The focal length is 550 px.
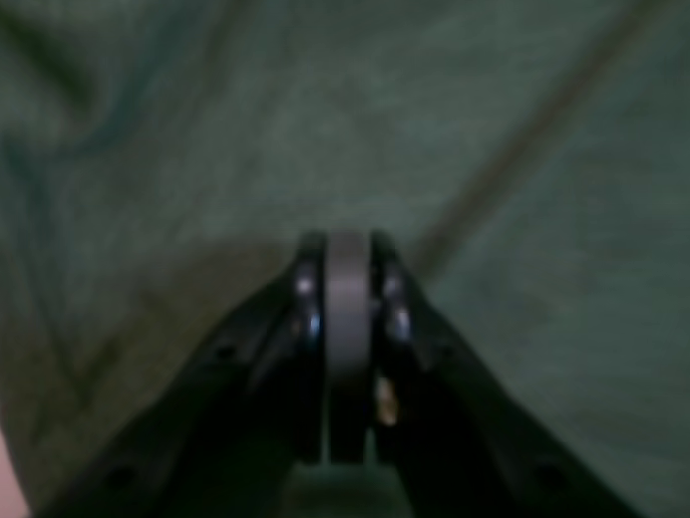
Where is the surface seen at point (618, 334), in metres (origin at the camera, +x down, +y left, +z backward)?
(0.021, -0.074, -0.146)

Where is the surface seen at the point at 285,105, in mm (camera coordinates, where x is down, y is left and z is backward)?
(-40, 16, -148)

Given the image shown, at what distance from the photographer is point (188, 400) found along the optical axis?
0.243 feet

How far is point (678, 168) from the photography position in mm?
142

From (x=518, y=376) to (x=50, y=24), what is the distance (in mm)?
155

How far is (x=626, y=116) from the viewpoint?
142 mm

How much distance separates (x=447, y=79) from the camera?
0.475 ft

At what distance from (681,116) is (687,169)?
0.043ft

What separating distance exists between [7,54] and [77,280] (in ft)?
0.20

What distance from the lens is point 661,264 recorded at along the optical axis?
5.65 inches

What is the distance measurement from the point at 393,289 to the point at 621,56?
0.303ft

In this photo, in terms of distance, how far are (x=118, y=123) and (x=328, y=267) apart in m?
0.08

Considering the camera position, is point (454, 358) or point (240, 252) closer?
point (454, 358)

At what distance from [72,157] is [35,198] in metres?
0.01

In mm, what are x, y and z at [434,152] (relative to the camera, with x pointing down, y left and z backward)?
(-28, -24, -146)

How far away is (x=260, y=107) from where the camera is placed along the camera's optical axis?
0.15 m

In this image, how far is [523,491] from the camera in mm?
60

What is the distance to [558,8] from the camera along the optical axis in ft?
0.46

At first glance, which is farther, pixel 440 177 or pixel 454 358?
pixel 440 177

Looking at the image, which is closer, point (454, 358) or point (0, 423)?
point (454, 358)

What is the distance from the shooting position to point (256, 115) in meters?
0.15
